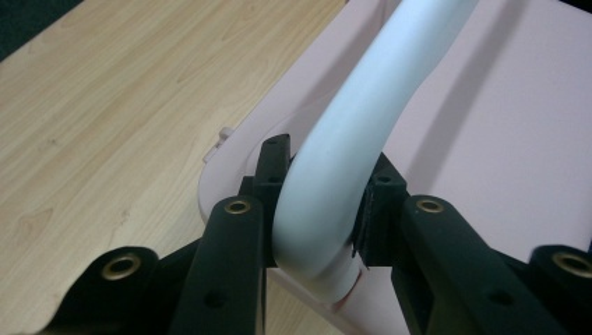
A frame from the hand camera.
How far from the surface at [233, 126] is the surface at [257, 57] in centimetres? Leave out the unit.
9.3
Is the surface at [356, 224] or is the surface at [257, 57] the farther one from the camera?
surface at [257, 57]
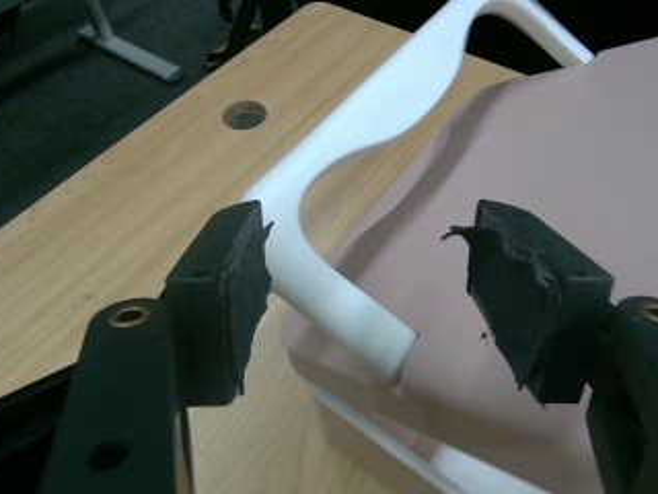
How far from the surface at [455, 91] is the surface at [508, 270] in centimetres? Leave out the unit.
48.8
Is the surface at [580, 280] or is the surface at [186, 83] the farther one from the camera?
surface at [186, 83]
